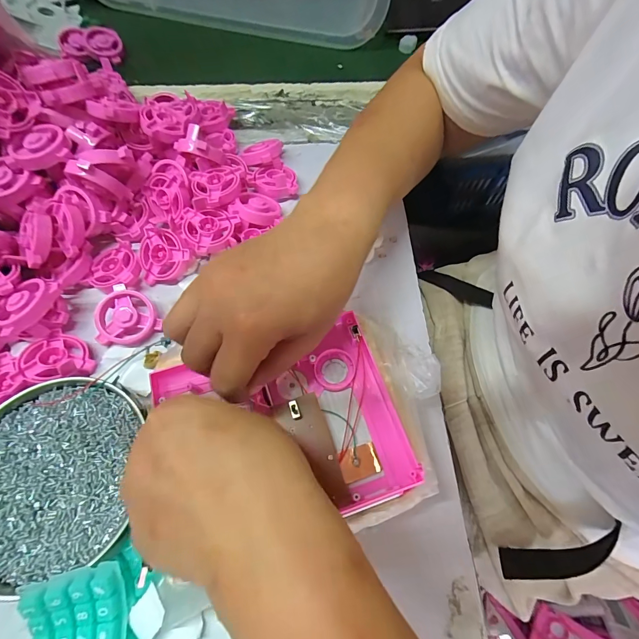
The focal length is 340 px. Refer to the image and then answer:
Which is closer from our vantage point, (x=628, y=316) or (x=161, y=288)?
(x=628, y=316)

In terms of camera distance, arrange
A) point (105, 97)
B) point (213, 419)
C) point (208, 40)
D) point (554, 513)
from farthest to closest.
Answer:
point (208, 40)
point (105, 97)
point (554, 513)
point (213, 419)

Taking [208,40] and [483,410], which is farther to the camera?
[208,40]

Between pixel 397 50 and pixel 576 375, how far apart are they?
0.56 m

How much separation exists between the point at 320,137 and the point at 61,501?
1.481ft

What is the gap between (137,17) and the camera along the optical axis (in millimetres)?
584

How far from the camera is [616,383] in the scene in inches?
7.20

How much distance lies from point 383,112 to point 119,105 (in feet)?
0.85

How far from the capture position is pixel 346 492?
223 mm

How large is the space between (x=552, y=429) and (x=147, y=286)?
0.38 m

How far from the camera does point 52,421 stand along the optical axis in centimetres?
26.0

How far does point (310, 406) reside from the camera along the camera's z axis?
0.25 meters

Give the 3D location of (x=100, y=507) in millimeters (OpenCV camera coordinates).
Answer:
(-158, 136, 248)

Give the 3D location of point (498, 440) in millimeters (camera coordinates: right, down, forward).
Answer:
(176, 119, 338)

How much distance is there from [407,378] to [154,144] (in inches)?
14.02

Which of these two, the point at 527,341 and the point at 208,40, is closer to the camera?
the point at 527,341

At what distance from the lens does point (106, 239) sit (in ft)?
1.19

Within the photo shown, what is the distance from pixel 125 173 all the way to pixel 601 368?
432 mm

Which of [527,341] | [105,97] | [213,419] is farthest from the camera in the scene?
[105,97]

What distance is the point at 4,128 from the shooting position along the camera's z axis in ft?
0.99

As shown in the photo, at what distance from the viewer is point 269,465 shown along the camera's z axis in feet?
0.46

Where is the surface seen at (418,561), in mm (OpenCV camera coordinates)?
(69, 169, 239)

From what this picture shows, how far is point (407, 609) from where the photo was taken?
0.752ft
